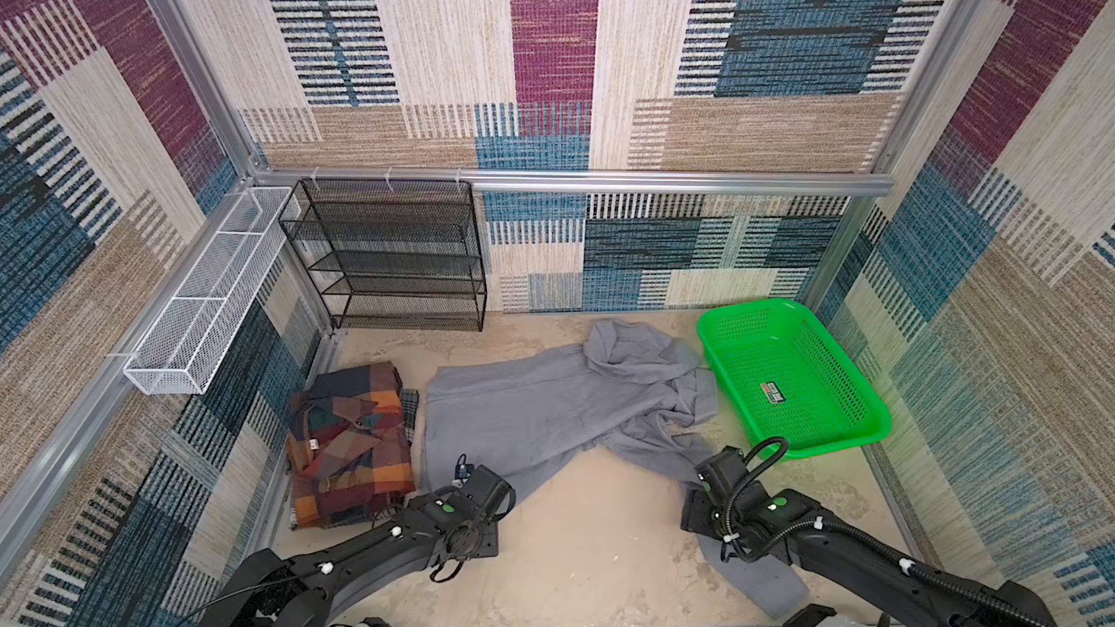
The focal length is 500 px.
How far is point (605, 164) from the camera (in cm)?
97.6
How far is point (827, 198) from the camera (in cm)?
104.7
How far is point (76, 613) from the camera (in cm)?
59.8
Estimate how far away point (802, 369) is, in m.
1.11
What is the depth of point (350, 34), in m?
0.78
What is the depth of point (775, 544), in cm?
60.0
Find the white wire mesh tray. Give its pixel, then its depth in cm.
(187, 346), 72.0 cm
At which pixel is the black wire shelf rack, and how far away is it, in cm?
(377, 255), 113.2 cm
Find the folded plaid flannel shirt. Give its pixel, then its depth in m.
(350, 429), 0.917 m
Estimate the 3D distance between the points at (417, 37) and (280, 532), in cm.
88.1
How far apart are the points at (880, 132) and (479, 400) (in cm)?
93.4
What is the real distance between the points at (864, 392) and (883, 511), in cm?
22.3
